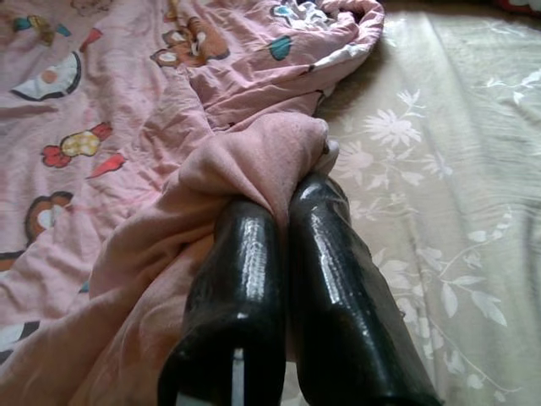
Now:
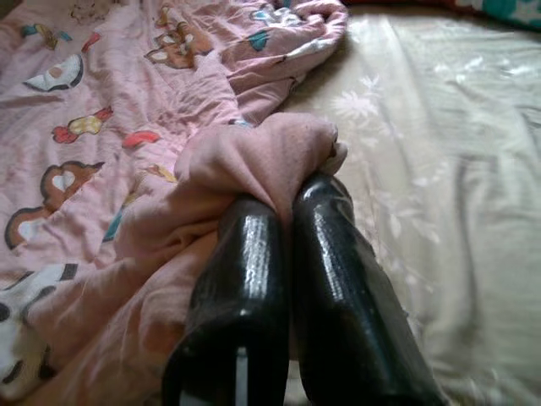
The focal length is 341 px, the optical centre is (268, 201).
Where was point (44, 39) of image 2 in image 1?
[39, 34]
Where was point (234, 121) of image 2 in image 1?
hidden
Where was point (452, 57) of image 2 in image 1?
[507, 68]
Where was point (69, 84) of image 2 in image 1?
[65, 90]
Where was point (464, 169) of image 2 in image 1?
[532, 222]
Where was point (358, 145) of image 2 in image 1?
[399, 182]
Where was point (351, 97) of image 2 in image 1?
[388, 118]
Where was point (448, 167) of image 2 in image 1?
[512, 219]
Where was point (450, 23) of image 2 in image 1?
[502, 25]
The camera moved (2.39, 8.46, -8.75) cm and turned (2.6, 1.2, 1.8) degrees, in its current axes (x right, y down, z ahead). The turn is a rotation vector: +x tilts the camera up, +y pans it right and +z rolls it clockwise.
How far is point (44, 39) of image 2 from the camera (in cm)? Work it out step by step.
In image 1: (39, 34)
Lens distortion: small
Corrected for the turn = (39, 34) rotated by (-2.6, -1.2, -1.8) degrees = (28, 58)
Shift in y = 58 - 39 = 19 px
Pixels from centre = 58 - 201 = -143 px
Depth = (focal length * move down - pixels from centre * move ahead) / shift = (341 * 8.46 - (-143) * (-8.75)) / 19 = (2884.86 - 1251.25) / 19 = 1633.61 / 19 = 86.0 cm
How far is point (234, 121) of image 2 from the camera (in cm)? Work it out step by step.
In image 1: hidden, so can't triangulate
Depth ≈ 56.1 cm
